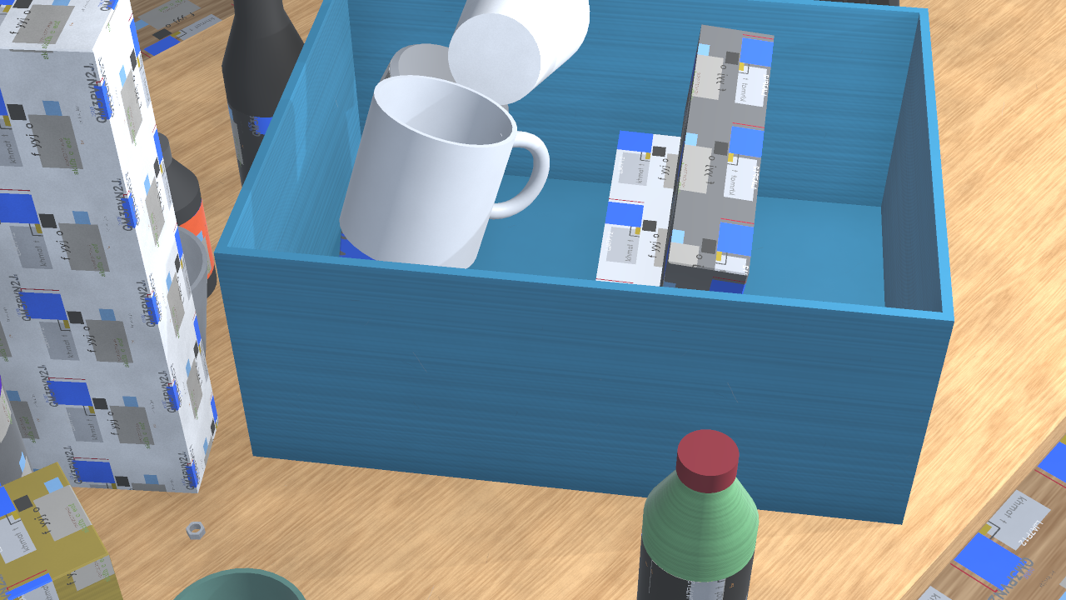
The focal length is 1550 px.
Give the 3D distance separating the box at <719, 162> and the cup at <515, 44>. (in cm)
15.2 centimeters.
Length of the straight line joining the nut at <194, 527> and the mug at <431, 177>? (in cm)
25.6 centimeters.
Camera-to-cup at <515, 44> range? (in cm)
94.8 centimeters.
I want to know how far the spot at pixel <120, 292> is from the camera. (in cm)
83.0 centimeters.
